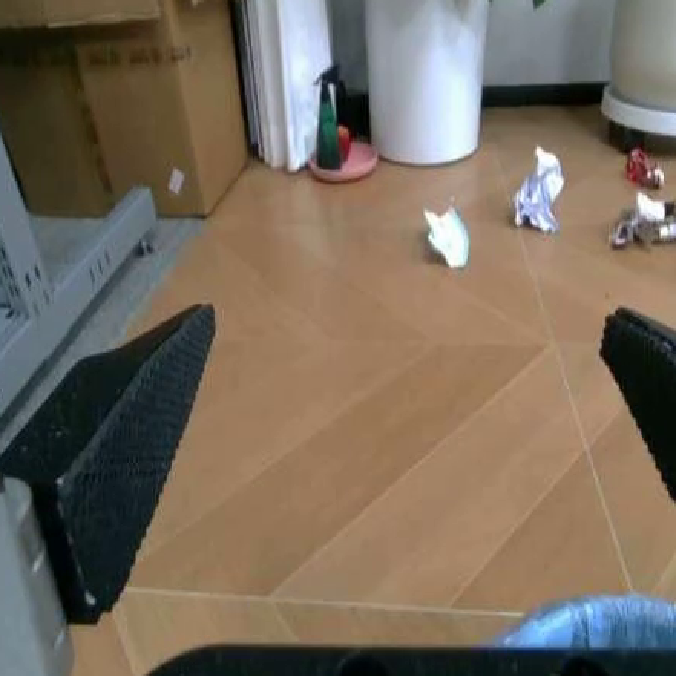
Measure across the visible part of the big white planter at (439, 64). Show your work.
Actual size ≈ 31.9 cm
Opposite edges: (368, 64), (482, 64)
Size in the image = 482 - 368 = 114 px
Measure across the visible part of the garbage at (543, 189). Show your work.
Actual size ≈ 9.8 cm
Opposite edges: (519, 187), (560, 191)
Size in the image = √((560 - 519)² + (191 - 187)²) = 41 px
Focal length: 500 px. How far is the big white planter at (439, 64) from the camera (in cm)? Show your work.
Depth = focal length × actual size / size in the image = 500 × 31.9 / 114 = 139.9 cm
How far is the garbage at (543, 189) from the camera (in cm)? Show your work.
Depth = focal length × actual size / size in the image = 500 × 9.8 / 41 = 119.5 cm
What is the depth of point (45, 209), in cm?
127.4
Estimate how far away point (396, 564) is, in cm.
56.4
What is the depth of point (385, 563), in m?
0.565
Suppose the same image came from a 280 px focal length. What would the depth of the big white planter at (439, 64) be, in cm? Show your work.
Depth = focal length × actual size / size in the image = 280 × 31.9 / 114 = 78.4 cm
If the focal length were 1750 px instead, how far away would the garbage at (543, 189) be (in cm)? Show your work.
Depth = focal length × actual size / size in the image = 1750 × 9.8 / 41 = 418.3 cm
